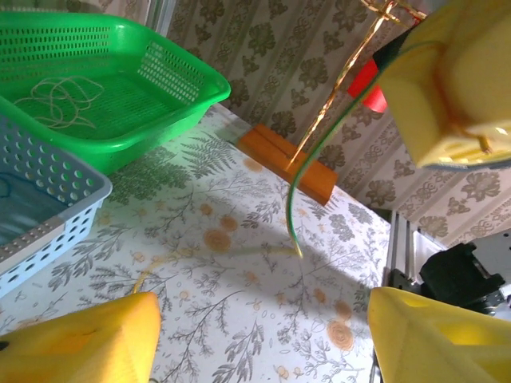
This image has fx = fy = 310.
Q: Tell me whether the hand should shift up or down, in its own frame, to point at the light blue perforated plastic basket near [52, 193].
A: down
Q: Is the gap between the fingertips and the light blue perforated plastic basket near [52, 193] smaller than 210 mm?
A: no
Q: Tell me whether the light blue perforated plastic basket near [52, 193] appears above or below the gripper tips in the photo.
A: above
